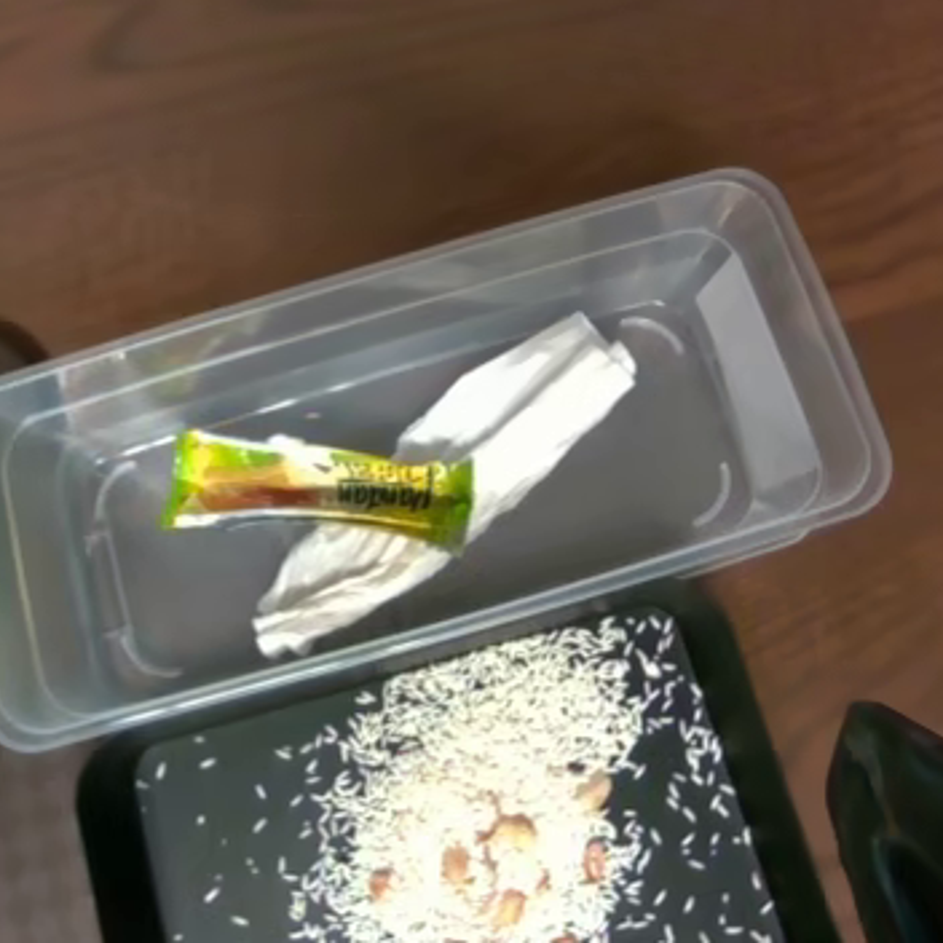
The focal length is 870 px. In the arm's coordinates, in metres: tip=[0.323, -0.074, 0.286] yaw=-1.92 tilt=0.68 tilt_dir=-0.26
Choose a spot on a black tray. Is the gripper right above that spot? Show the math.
Black tray: pixel (239, 730)
Going straight down, the gripper lands at: (441, 700)
Error right in the picture ≈ -0.088 m
Error up in the picture ≈ -0.013 m
Picture right, in the arm's axes = (cos(yaw), sin(yaw)) = (cos(-1.92), sin(-1.92)) = (-0.342, -0.940)
Picture up, in the arm's axes = (-sin(yaw), cos(yaw)) = (0.940, -0.342)
Move = error right × picture right + error up × picture up = -0.088 × (-0.342, -0.940) + (-0.013) × (0.940, -0.342) = (0.018, 0.087) m
Target = tip + move = (0.323, -0.074) + (0.018, 0.087) = (0.341, 0.013) m
Length of the move = √(0.018² + 0.087²) = 0.089 m
Lined up (within 0.02 m)? 0.089 ≥ 0.02, so no
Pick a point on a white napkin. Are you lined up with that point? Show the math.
White napkin: pixel (513, 416)
Going straight down, the gripper lands at: (441, 700)
Error right in the picture ≈ 0.033 m
Error up in the picture ≈ 0.120 m
Picture right, in the arm's axes = (cos(yaw), sin(yaw)) = (cos(-1.92), sin(-1.92)) = (-0.342, -0.940)
Picture up, in the arm's axes = (-sin(yaw), cos(yaw)) = (0.940, -0.342)
Move = error right × picture right + error up × picture up = 0.033 × (-0.342, -0.940) + 0.120 × (0.940, -0.342) = (0.102, -0.072) m
Target = tip + move = (0.323, -0.074) + (0.102, -0.072) = (0.425, -0.146) m
Length of the move = √(0.102² + (-0.072)²) = 0.125 m
Lined up (within 0.02 m)? 0.125 ≥ 0.02, so no
